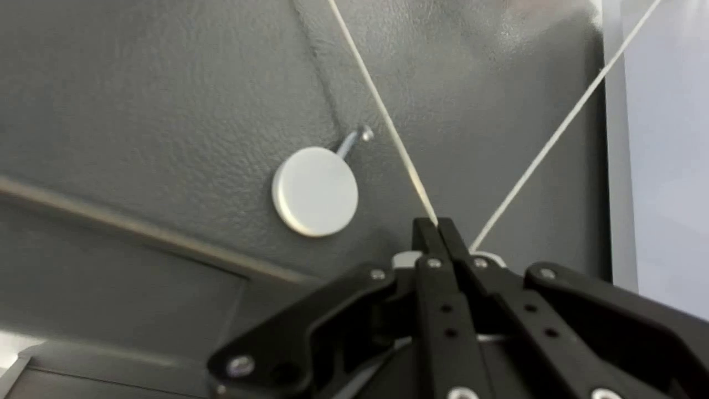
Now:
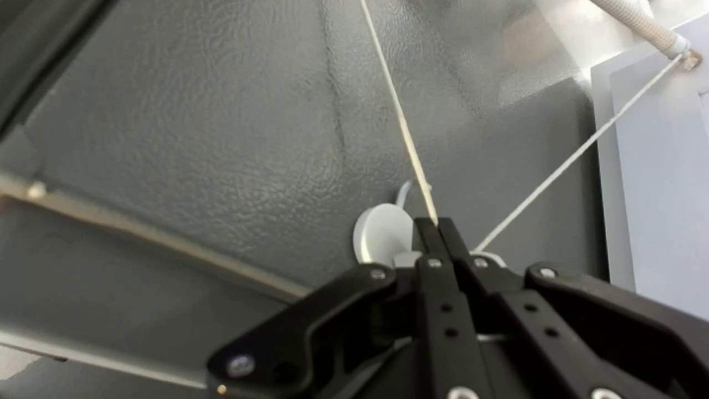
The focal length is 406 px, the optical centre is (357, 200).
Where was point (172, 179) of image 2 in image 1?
[30, 121]
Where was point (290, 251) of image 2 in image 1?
[190, 202]
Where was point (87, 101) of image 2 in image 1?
out of view
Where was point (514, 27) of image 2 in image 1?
out of view
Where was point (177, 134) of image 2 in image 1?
[37, 70]
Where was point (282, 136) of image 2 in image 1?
[182, 72]
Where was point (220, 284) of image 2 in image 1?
[108, 240]
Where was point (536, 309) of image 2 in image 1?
on the gripper
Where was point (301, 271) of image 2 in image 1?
[204, 224]
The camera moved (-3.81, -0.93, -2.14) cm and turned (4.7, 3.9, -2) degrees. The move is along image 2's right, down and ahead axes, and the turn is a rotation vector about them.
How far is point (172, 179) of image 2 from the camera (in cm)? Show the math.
Same point in image 1: (30, 121)
Lens distortion: small
With the camera's turn undone = (30, 121) rotated by (-4.7, -3.9, 2) degrees = (-11, 139)
Parallax in x = -11 - 172 = -183 px
Pixels from centre = -11 - 357 = -368 px
Depth = (focal length × move right - pixels from centre × move ahead) / parallax = (406 × (-3.81) - (-368) × (-2.14)) / (-183) = (-1546.86 - 787.52) / (-183) = -2334.38 / (-183) = 12.8 cm
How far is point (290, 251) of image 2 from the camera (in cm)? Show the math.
Same point in image 1: (190, 202)
Lens distortion: small
With the camera's turn undone = (190, 202) rotated by (-4.7, -3.9, 2) degrees = (156, 229)
Parallax in x = 156 - 290 = -134 px
Pixels from centre = 156 - 357 = -201 px
Depth = (focal length × move right - pixels from centre × move ahead) / parallax = (406 × (-3.81) - (-201) × (-2.14)) / (-134) = (-1546.86 - 430.14) / (-134) = -1977 / (-134) = 14.8 cm
